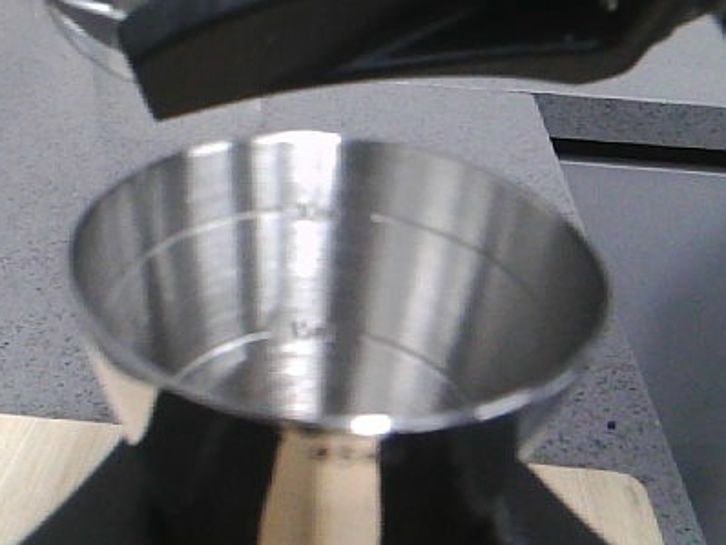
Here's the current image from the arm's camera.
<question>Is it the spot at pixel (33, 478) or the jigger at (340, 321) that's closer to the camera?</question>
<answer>The jigger at (340, 321)</answer>
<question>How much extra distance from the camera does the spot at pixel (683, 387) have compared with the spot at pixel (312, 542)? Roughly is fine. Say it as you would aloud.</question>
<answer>Eighty-two centimetres</answer>
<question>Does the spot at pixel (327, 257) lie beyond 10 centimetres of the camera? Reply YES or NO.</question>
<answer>YES</answer>
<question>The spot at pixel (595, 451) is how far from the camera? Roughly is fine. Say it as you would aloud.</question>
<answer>Thirty-seven centimetres</answer>
